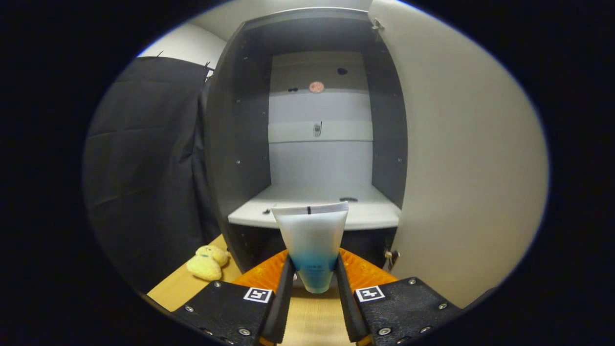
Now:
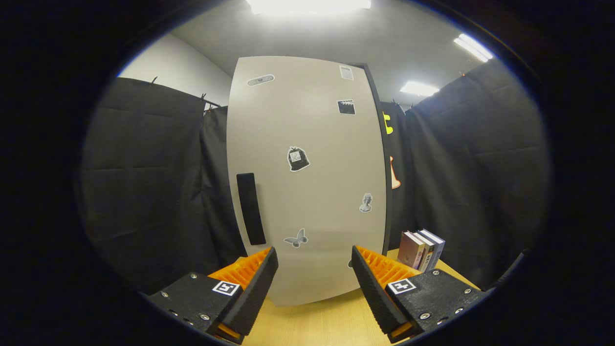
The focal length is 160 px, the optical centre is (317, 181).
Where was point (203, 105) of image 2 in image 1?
[206, 72]
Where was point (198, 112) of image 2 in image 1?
[200, 78]
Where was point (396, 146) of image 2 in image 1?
hidden
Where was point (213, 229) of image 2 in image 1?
[201, 198]
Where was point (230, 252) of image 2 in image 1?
[217, 226]
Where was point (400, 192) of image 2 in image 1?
hidden
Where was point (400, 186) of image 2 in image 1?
hidden
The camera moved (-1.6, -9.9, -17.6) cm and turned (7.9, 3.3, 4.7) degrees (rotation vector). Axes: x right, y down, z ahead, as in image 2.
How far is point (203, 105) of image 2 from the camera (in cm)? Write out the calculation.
In image 1: (206, 72)
Lens distortion: too large to triangulate
Estimated depth ~ 95.6 cm
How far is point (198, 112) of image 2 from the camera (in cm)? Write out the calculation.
In image 1: (200, 78)
Lens distortion: too large to triangulate
Estimated depth ~ 90.2 cm
